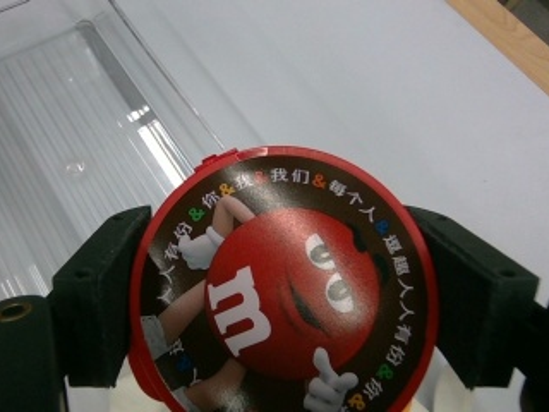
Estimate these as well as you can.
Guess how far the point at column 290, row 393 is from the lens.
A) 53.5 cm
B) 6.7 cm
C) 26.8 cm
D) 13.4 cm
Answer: B) 6.7 cm
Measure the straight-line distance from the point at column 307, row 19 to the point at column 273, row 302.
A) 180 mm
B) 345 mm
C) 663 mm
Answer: B) 345 mm
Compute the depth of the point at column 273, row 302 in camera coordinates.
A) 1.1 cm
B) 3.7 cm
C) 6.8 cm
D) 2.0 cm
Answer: C) 6.8 cm
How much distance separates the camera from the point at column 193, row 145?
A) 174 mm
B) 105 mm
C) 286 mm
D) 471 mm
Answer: C) 286 mm
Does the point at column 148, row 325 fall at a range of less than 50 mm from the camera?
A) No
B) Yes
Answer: A) No
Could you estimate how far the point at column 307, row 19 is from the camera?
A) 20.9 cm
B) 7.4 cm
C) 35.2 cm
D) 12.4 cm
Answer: C) 35.2 cm
